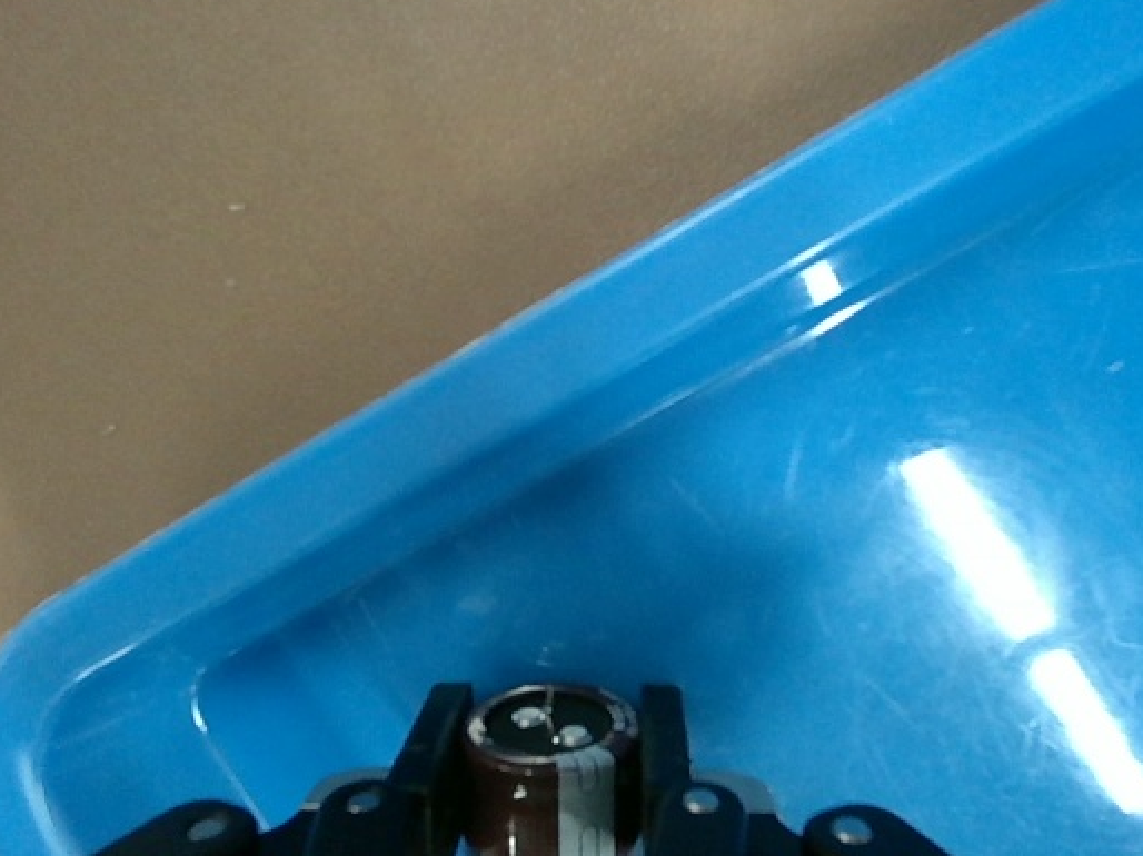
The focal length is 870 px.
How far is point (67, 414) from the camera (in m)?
0.163
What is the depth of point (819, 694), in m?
0.155
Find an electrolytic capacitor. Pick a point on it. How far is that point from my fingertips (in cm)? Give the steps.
Where the fingertips would meet: at (553, 764), depth ≈ 16.4 cm
Electrolytic capacitor: at (548, 801), depth ≈ 12.9 cm
Ahead = object depth - fingertip depth = 12.9 - 16.4 = -3.5 cm
Right of the fingertips ≈ 0.1 cm
Down from the fingertips ≈ -0.8 cm
Straight-line distance = √(ahead² + right² + down²) = √((-3.5)² + 0.1² + (-0.8)²) = 3.6 cm
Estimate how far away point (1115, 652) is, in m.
0.149
